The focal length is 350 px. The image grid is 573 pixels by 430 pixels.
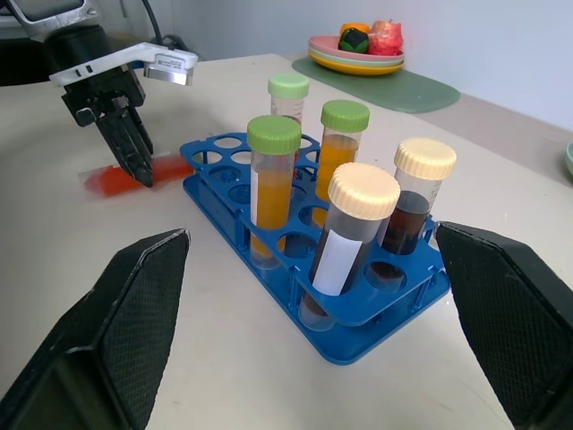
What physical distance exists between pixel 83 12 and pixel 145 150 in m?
0.12

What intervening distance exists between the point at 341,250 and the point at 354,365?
0.09 meters

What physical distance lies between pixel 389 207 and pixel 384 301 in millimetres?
71

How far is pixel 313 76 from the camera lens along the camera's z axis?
693 mm

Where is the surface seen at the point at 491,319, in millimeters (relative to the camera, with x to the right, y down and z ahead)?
(45, 23, 76)

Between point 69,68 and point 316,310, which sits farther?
point 69,68

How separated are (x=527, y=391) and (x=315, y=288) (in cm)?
15.3

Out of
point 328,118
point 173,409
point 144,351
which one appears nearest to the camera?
point 144,351

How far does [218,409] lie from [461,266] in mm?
167

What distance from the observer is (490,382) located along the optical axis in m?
0.07

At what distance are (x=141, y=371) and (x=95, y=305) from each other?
0.02m

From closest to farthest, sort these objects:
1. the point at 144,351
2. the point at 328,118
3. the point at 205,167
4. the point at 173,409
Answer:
the point at 144,351
the point at 173,409
the point at 328,118
the point at 205,167

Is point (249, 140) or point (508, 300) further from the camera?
point (249, 140)

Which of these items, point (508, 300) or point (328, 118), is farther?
point (328, 118)

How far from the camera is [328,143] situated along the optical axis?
26.6 centimetres

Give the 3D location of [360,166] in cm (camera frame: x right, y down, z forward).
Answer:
(4.1, -2.5, 18.4)

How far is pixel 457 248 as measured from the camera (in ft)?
0.29

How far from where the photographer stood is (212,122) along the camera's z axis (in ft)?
1.60

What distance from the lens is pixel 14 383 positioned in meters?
0.05

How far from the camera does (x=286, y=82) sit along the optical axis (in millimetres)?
289

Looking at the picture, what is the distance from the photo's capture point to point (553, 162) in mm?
474

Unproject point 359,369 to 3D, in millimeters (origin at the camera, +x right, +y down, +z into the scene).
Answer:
(49, 99, 222)

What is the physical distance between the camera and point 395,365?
226 millimetres
